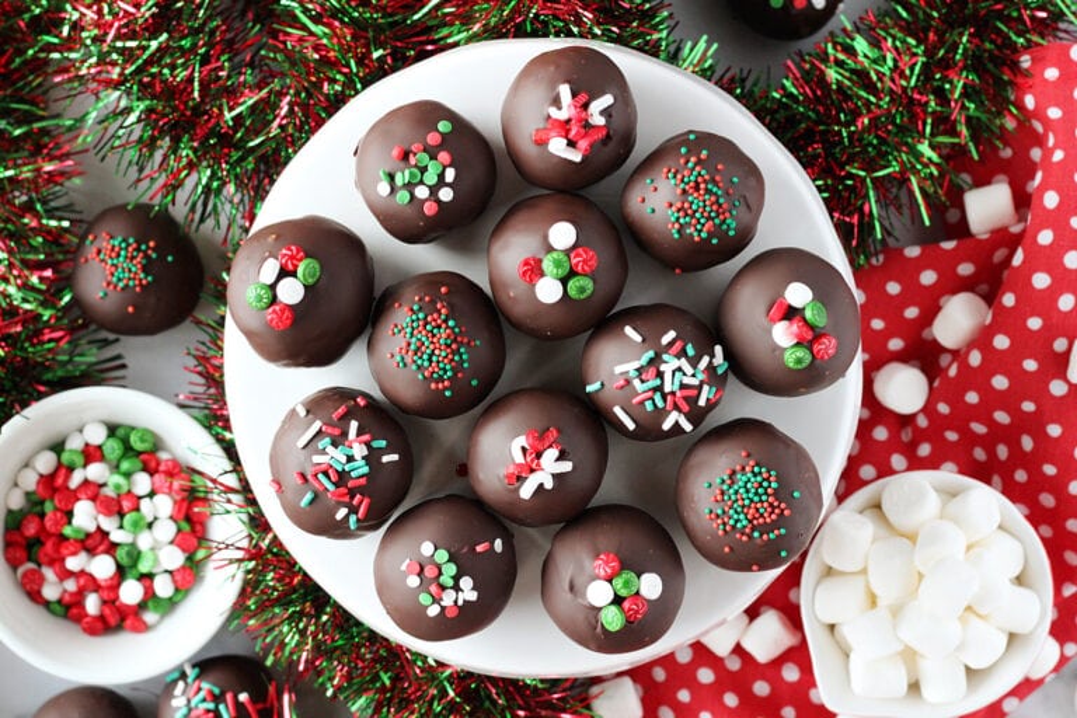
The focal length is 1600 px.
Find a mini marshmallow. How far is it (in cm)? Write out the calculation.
Location: (892, 570)
Endpoints: (892, 536), (893, 602)
Apparent size = √((893 − 892)² + (602 − 536)²) = 66 px
True size ≈ 1.5 cm
Distance from the camera = focal length × true size / apparent size = 1600 × 1.5 / 66 = 36.4 cm
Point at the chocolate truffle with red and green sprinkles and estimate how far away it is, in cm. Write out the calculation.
Location: (302, 290)
Endpoints: (269, 361), (333, 220)
Apparent size = √((333 − 269)² + (361 − 220)²) = 155 px
True size ≈ 3.0 cm
Distance from the camera = focal length × true size / apparent size = 1600 × 3.0 / 155 = 31.0 cm
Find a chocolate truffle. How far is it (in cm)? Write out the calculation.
Location: (748, 497)
Endpoints: (724, 424), (771, 567)
Apparent size = √((771 − 724)² + (567 − 424)²) = 151 px
True size ≈ 3.0 cm
Distance from the camera = focal length × true size / apparent size = 1600 × 3.0 / 151 = 31.8 cm
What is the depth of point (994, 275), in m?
0.400
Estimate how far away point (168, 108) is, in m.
0.370
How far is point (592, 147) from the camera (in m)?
0.314
